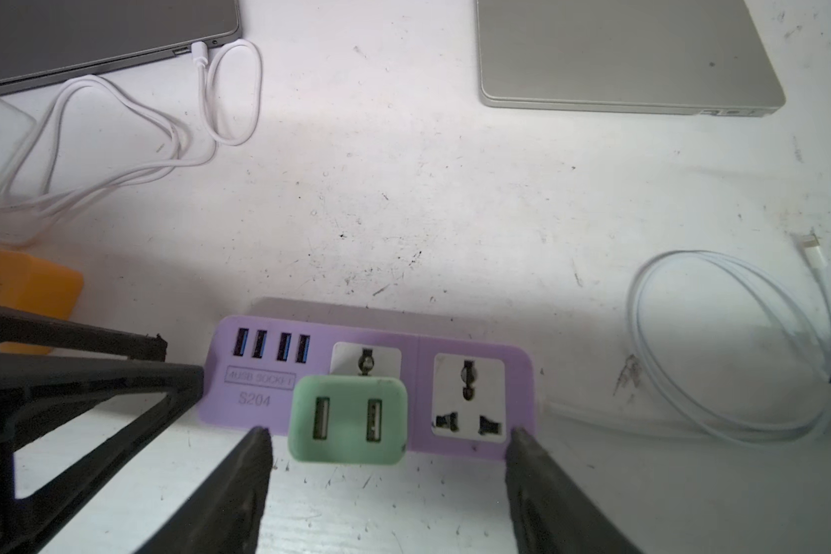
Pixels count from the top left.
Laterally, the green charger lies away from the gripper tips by 1.3 centimetres to the left.
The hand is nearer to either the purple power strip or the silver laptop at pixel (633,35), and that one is the purple power strip.
